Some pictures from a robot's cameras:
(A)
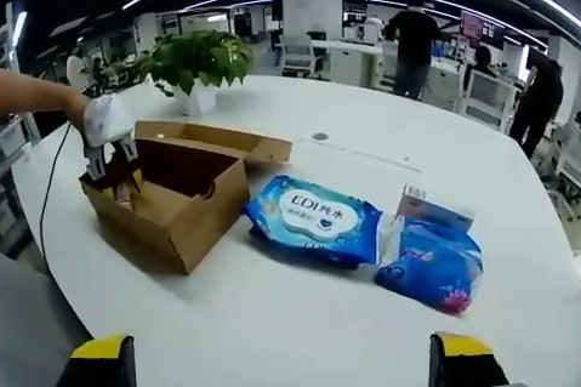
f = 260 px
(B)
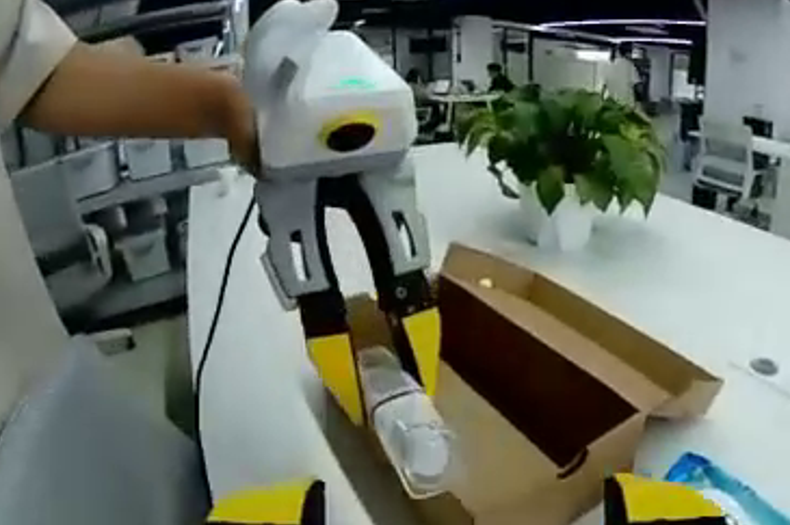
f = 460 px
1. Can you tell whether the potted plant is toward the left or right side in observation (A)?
Left
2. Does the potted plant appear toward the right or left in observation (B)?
Right
